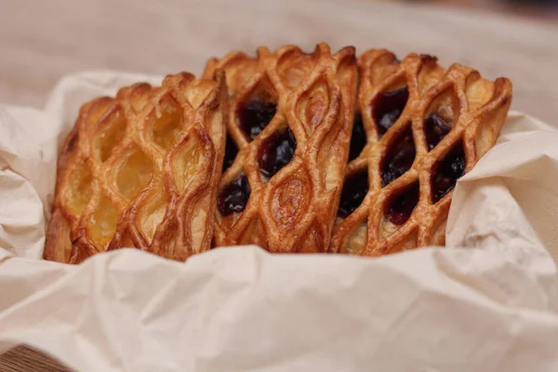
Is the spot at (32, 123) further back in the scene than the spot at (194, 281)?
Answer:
yes
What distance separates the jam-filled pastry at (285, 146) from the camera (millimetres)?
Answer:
499 millimeters
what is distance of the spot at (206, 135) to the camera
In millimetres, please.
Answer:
476 millimeters
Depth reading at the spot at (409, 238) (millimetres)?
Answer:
461 millimeters
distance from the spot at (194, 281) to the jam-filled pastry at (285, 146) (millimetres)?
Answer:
113 millimeters
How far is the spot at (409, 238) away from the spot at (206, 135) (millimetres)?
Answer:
107 millimeters
